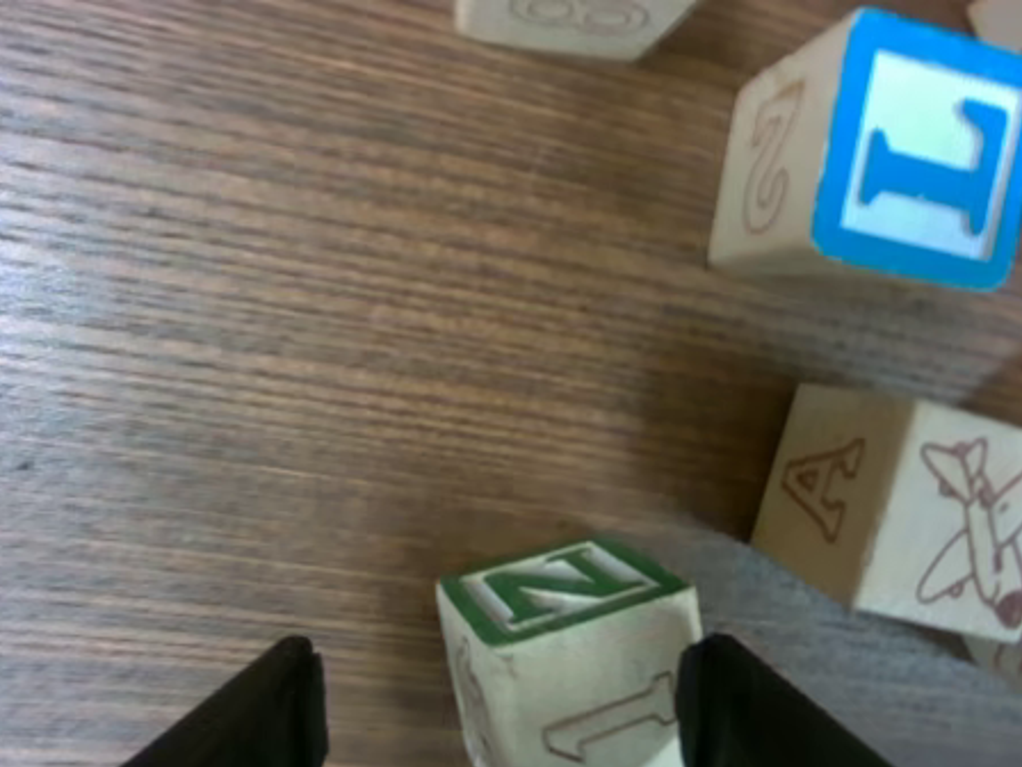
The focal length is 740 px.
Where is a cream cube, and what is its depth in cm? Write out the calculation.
Location: (915, 489)
Opposite edges: (880, 613), (940, 407)
Apparent size = √((940 − 880)² + (613 − 407)²) = 215 px
Physical size ≈ 2.9 cm
Distance = focal length × physical size ÷ apparent size = 740 × 2.9 ÷ 215 = 10.0 cm
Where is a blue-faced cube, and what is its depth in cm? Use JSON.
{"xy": [886, 124], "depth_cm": 9.4}
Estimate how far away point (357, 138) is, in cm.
11.4
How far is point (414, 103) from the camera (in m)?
0.115
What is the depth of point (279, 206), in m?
0.113
